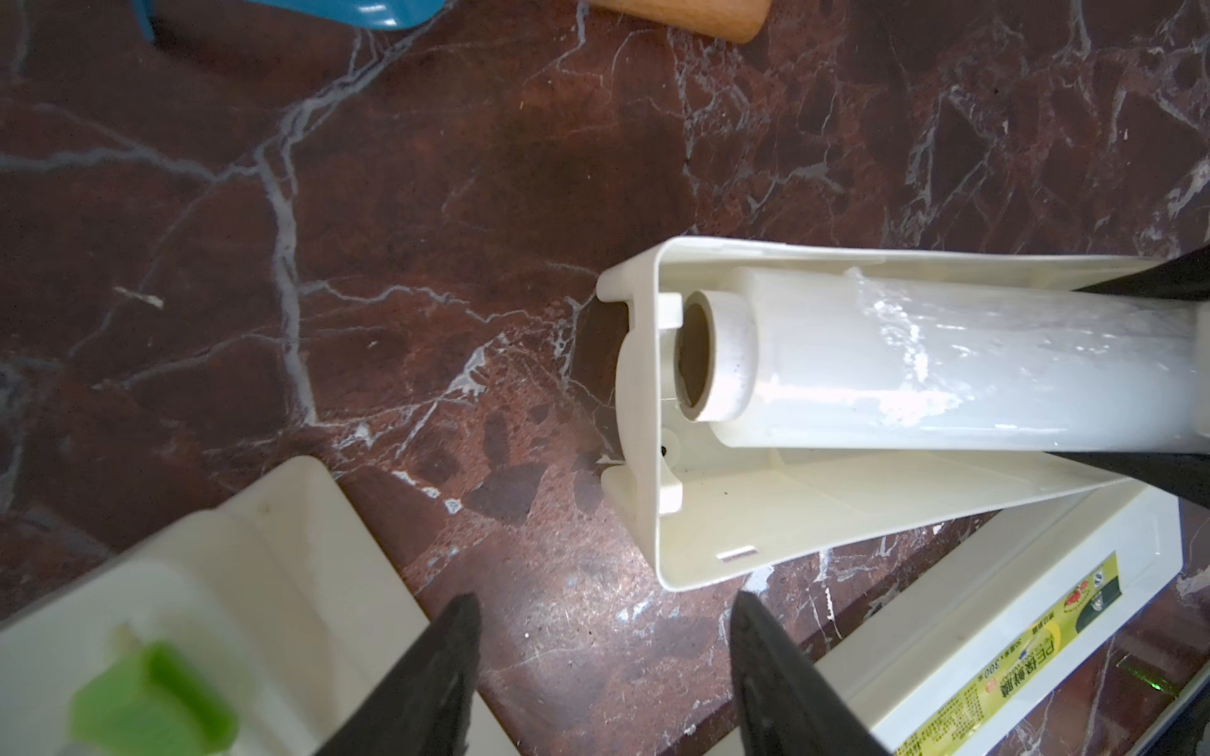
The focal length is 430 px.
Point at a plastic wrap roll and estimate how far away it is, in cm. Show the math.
Position in the image: (851, 360)
Endpoints: (942, 449), (944, 283)
Size in pixels = √((944 − 942)² + (449 − 283)²) = 166 px
True size ≈ 4.8 cm
Distance = focal length × true size / size in pixels = 430 × 4.8 / 166 = 12.4 cm
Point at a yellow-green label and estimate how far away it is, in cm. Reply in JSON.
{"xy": [1010, 670], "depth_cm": 22.3}
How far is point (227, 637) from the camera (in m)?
0.077
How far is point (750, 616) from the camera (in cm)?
8.4
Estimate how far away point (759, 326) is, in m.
0.113
